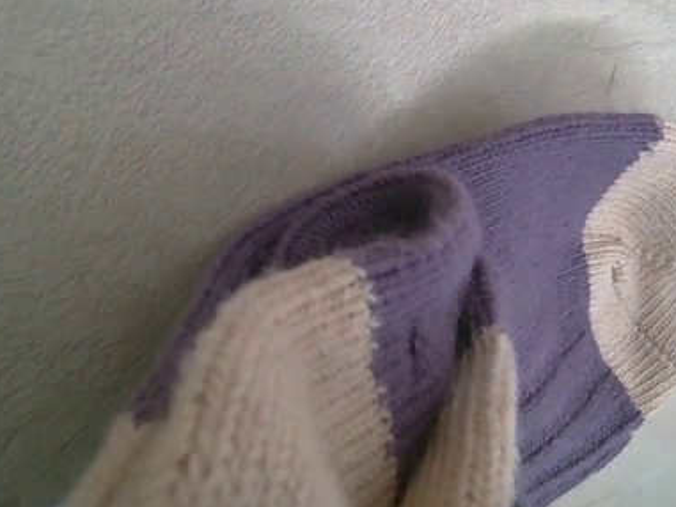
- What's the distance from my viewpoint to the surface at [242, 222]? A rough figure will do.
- 10 centimetres
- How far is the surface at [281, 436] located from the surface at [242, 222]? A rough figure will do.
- 4 centimetres
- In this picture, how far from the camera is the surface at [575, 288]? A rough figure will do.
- 14 centimetres
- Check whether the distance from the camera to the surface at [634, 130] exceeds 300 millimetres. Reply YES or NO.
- NO
